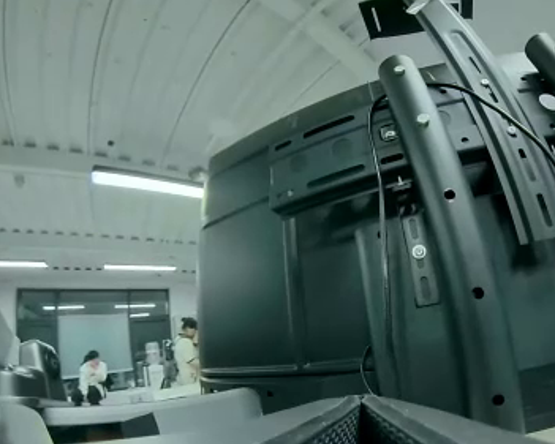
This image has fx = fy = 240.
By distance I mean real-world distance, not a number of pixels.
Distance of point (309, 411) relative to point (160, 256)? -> 191.5 inches
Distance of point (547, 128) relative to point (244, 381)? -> 22.8 inches
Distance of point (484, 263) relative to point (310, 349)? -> 10.9 inches
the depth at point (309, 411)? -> 3.0 inches
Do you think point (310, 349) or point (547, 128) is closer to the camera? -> Point (547, 128)
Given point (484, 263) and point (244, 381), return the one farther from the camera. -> Point (244, 381)
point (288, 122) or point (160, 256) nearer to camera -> Point (288, 122)
